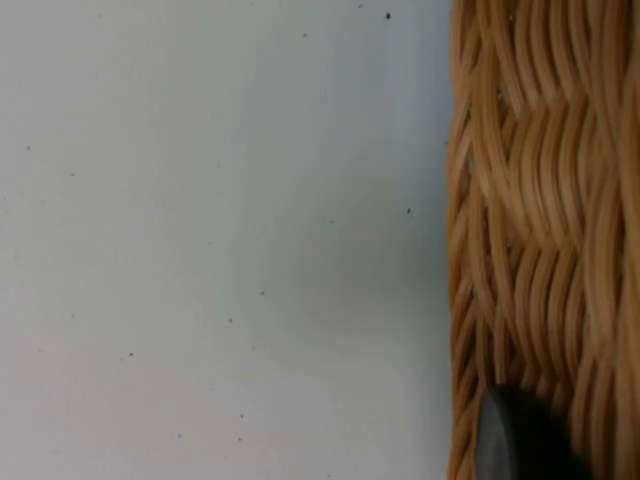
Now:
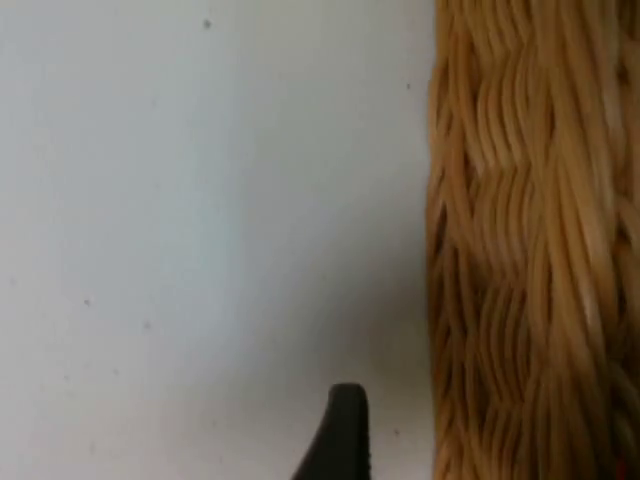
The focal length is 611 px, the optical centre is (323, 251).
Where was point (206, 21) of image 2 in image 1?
out of view
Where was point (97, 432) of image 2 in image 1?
[22, 251]
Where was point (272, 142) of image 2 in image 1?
[184, 46]
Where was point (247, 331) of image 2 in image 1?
[151, 194]
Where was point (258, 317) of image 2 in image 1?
[161, 185]
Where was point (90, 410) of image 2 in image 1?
[18, 233]
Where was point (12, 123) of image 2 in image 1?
out of view
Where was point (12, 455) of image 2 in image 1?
out of view
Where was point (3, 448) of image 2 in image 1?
out of view
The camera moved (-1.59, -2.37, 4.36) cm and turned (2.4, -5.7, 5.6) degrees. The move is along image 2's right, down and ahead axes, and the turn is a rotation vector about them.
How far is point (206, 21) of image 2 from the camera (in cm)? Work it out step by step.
In image 1: out of view, so can't triangulate
Depth by eye ≈ 13.7 cm
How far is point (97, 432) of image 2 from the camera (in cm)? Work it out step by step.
In image 1: (22, 251)
Lens distortion: small
Corrected for the turn = (22, 251) rotated by (-2.4, 5.7, -5.6) degrees = (96, 301)
Disparity in y = 301 - 432 = -131 px
Pixels from centre = 301 - 251 = 50 px
Depth = (focal length × move down - pixels from centre × move ahead) / disparity = (611 × (-2.37) - 50 × 4.36) / (-131) = (-1448.07 - 218) / (-131) = -1666.07 / (-131) = 12.7 cm
